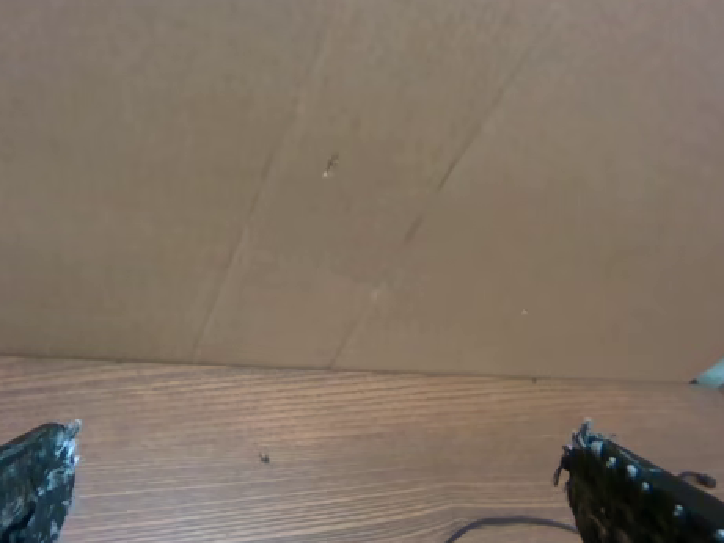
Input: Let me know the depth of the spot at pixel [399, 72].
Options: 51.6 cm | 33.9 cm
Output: 33.9 cm
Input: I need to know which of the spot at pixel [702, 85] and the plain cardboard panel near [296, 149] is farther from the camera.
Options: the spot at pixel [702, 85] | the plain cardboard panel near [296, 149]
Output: the spot at pixel [702, 85]
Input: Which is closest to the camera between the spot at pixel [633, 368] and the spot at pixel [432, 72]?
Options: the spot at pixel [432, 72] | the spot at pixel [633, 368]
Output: the spot at pixel [432, 72]
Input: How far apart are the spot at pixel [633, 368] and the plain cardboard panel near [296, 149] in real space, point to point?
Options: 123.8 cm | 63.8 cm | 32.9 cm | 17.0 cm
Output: 63.8 cm
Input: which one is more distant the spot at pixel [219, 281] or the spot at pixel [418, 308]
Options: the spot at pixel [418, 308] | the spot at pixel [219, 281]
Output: the spot at pixel [418, 308]
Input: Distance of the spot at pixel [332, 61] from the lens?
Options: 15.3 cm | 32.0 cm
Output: 32.0 cm
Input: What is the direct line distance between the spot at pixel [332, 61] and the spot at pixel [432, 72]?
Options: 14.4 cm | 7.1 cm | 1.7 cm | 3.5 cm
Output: 7.1 cm
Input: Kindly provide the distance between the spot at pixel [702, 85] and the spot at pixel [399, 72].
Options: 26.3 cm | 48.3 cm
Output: 26.3 cm
